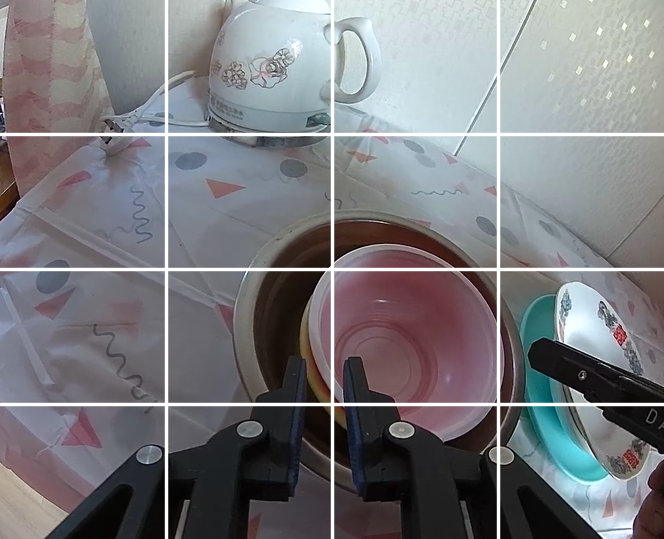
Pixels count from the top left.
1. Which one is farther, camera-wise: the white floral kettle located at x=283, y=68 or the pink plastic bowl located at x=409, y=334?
the white floral kettle
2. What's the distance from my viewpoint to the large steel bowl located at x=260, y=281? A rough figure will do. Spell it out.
sixteen centimetres
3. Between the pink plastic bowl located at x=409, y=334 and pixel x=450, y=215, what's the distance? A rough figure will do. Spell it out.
nineteen centimetres
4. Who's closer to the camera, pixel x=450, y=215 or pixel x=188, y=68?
pixel x=450, y=215
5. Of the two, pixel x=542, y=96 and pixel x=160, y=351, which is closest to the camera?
pixel x=160, y=351
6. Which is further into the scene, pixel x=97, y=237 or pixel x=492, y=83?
pixel x=492, y=83
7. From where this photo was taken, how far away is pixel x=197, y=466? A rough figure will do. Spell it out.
seven centimetres
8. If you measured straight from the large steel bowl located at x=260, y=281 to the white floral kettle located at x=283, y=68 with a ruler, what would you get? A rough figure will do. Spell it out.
twenty-two centimetres
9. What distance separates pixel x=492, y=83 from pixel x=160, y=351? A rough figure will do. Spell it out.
forty-eight centimetres
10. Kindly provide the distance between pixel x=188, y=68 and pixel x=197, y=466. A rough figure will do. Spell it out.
fifty-six centimetres
